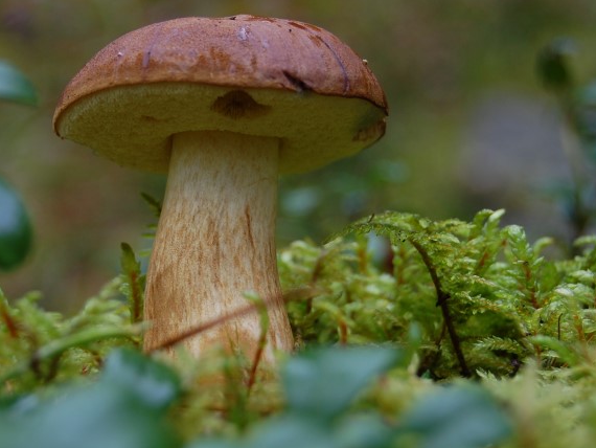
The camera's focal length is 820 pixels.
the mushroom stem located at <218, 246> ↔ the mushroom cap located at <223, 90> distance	0.05 m
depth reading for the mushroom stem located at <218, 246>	0.23 m
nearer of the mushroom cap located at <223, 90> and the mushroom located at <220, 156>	The mushroom cap
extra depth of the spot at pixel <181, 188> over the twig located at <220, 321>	0.07 m
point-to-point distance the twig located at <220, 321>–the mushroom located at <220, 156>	0.07 m
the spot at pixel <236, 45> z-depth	0.20 m
